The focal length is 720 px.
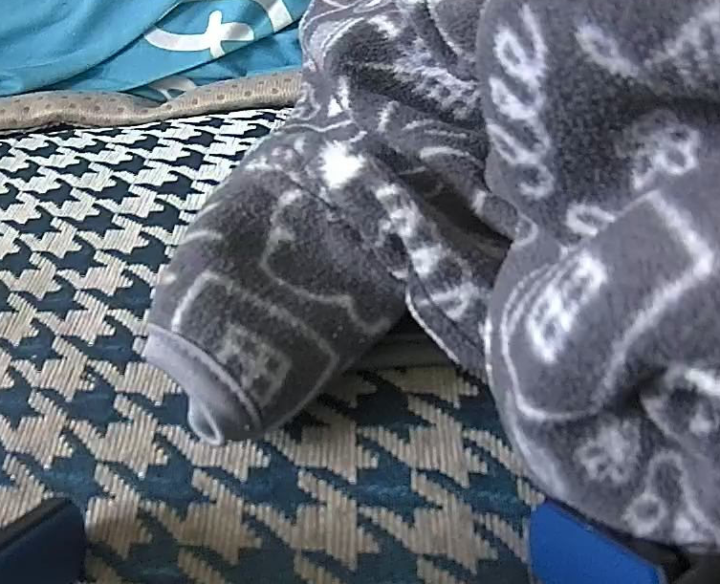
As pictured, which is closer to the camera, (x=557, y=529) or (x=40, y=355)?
(x=557, y=529)

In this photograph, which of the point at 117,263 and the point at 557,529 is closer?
the point at 557,529

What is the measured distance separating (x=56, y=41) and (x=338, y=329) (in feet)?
0.919

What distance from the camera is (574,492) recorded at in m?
0.109

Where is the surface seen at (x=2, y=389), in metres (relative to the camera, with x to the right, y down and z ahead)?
(-0.098, 0.026, 0.178)

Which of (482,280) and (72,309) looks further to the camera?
(72,309)

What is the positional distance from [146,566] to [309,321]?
64 mm

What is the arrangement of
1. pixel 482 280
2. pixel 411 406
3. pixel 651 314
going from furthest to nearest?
pixel 411 406 > pixel 482 280 > pixel 651 314

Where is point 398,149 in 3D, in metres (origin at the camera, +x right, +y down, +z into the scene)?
(0.009, -0.034, 0.169)

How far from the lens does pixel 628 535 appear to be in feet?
0.346

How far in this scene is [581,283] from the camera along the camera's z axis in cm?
9.7

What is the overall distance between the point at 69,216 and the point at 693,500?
22.7 cm

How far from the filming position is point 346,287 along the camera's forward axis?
0.165 m

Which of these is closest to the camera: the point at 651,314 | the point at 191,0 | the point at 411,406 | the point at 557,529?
the point at 651,314

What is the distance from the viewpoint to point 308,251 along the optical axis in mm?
164

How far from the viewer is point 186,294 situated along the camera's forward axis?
151 mm

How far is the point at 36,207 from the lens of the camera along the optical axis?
0.255m

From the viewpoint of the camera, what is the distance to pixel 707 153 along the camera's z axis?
95mm

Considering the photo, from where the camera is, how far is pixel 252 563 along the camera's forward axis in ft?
0.454

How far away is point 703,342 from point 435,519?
83 mm

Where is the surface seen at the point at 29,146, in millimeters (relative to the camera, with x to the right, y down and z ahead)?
(-153, -70, 303)

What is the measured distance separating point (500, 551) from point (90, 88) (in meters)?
0.313

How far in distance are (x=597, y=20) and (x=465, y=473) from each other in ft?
0.349
